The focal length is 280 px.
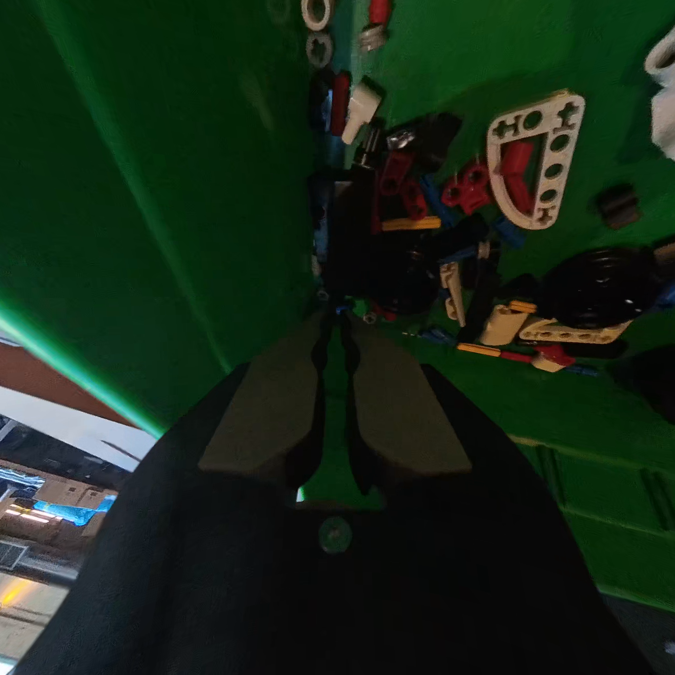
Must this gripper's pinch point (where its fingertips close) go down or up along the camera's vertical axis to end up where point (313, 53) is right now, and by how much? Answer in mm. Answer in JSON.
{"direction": "up", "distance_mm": 68}

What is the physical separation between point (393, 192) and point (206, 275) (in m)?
0.073

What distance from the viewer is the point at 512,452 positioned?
0.222ft

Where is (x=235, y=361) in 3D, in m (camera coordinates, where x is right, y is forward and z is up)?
(-0.034, 0.095, -0.008)

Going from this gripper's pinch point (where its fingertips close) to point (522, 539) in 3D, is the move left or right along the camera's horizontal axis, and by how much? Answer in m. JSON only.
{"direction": "right", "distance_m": 0.035}

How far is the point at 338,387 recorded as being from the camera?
0.493 ft

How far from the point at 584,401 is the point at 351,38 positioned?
188 millimetres

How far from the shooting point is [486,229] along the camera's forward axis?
10.7cm

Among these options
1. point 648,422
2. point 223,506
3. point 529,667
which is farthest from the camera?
point 648,422

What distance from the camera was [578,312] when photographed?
117mm

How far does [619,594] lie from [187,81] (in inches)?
8.01

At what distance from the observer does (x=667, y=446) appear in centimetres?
13.8

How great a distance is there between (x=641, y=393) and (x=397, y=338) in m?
0.133

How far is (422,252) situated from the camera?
4.72 inches

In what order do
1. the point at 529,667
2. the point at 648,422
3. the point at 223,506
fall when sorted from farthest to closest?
the point at 648,422 > the point at 223,506 > the point at 529,667

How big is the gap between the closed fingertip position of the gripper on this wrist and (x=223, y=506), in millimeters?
109

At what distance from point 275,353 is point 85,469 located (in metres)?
3.148

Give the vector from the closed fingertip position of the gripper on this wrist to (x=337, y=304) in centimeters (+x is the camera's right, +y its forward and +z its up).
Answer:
(0.0, 0.4, 0.3)

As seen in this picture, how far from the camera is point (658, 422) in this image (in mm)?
144

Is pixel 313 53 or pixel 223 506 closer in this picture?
pixel 223 506

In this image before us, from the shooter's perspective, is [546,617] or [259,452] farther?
[259,452]

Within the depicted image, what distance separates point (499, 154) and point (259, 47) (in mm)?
74

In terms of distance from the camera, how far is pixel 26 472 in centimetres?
188.7

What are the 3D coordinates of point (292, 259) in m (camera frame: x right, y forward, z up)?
(-0.018, 0.116, 0.032)

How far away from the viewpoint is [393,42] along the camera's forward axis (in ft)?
0.257

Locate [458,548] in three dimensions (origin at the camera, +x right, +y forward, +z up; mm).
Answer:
(21, 48, -36)
